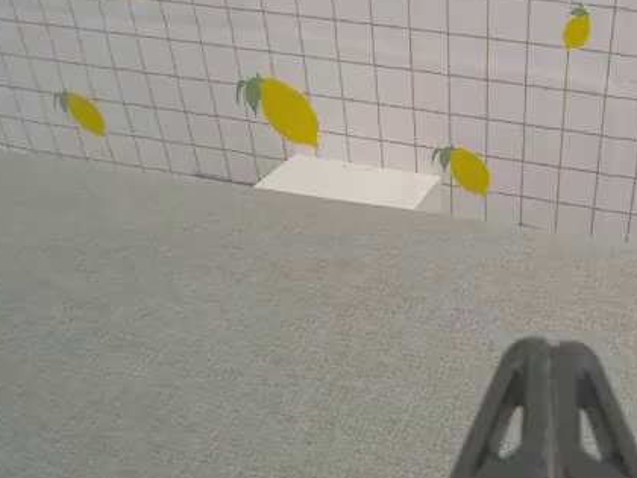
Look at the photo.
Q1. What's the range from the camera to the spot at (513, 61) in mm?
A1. 874 mm or so.

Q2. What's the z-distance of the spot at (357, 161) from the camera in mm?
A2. It's about 1047 mm away.

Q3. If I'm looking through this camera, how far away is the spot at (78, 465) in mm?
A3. About 304 mm from the camera.

